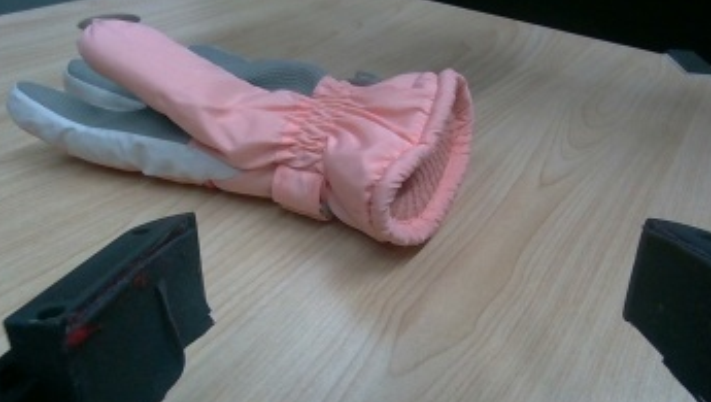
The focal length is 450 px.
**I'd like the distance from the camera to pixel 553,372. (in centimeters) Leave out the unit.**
13.7

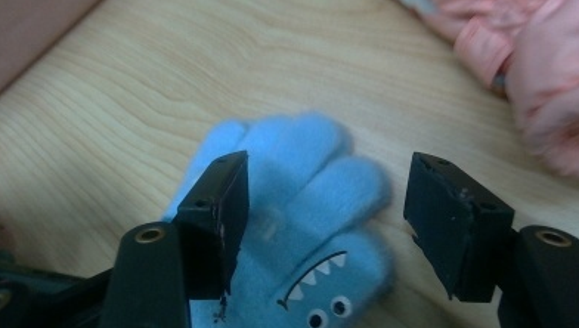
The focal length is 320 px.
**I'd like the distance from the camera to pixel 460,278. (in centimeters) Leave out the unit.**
6.8

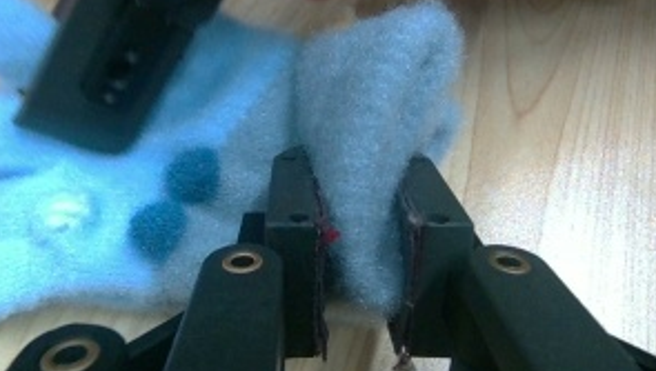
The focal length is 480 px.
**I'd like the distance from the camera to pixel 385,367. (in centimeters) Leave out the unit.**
10.9

